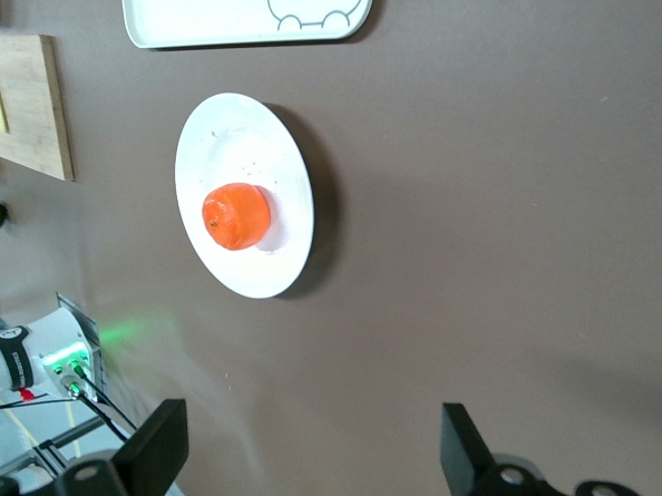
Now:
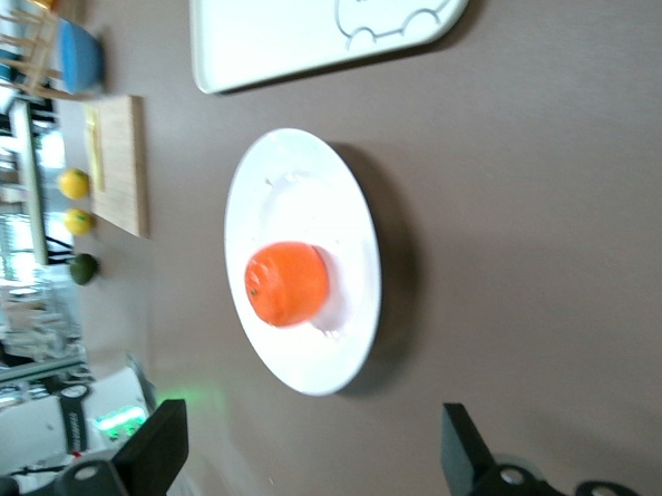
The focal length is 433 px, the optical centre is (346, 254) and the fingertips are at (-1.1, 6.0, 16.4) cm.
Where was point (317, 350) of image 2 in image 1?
[263, 265]
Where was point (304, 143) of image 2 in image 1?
[246, 105]
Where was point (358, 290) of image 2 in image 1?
[294, 218]
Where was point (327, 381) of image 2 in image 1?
[274, 286]
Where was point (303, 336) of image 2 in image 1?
[251, 255]
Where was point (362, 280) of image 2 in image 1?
[298, 211]
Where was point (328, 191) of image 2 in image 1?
[267, 143]
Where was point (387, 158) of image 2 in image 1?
[312, 119]
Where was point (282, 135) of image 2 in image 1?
[226, 97]
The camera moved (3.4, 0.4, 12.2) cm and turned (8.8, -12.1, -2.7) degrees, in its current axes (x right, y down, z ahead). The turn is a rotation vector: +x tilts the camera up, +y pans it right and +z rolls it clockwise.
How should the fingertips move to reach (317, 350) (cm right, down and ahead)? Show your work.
In image 1: (263, 265)
Lens distortion: small
Corrected for the turn = (263, 265) rotated by (-8.8, 12.1, 2.7) degrees = (353, 330)
Shift in x = 353 - 317 = 36 px
Pixels from centre = 353 - 346 = 7 px
Depth = (focal length * move right - pixels from centre * move ahead) / shift = (433 * 3.4 - 7 * 12.2) / 36 = (1472.2 - 85.4) / 36 = 1386.8 / 36 = 38.5 cm
Right of the camera = (x - centre x) * depth / focal length = (317 - 346) * 38.5 / 433 = -2.6 cm
Down from the camera = (y - centre y) * depth / focal length = (350 - 254) * 38.5 / 433 = 8.5 cm
From the fingertips = (right, down, depth) - fingertips = (-2.6, 8.5, 38.5) - (-1.1, 6.0, 16.4) = (-1.5, 2.5, 22.1) cm
Is that point where the fingertips would close? no
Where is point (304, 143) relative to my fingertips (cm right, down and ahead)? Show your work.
In image 1: (246, 105)
Lens distortion: small
Corrected for the turn = (246, 105) rotated by (-8.8, 12.1, 2.7) degrees = (346, 177)
Shift in x = 346 - 304 = 42 px
Pixels from centre = 346 - 346 = 0 px
Depth = (focal length * move right - pixels from centre * move ahead) / shift = (433 * 3.4 - 0 * 12.2) / 42 = (1472.2 - 0) / 42 = 1472.2 / 42 = 35.1 cm
Right of the camera = (x - centre x) * depth / focal length = (304 - 346) * 35.1 / 433 = -3.4 cm
Down from the camera = (y - centre y) * depth / focal length = (143 - 254) * 35.1 / 433 = -9.0 cm
From the fingertips = (right, down, depth) - fingertips = (-3.4, -9.0, 35.1) - (-1.1, 6.0, 16.4) = (-2.3, -15.0, 18.7) cm
Is that point where the fingertips would close? no
